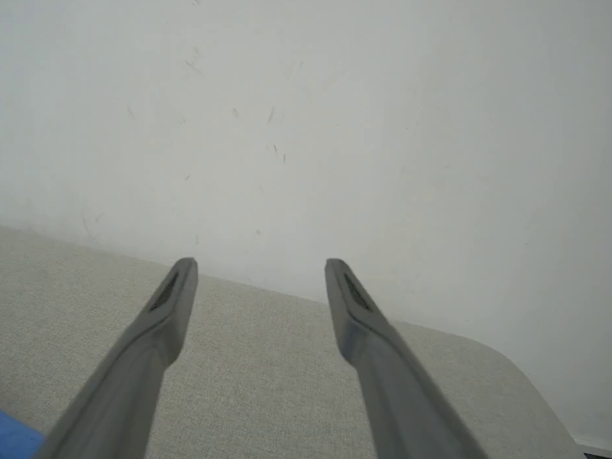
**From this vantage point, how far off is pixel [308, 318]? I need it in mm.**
459

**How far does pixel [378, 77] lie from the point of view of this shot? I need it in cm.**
50.8

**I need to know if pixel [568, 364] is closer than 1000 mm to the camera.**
yes

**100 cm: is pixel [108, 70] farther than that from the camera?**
no

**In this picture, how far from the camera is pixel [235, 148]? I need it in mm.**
565

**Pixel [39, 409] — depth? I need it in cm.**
24.0

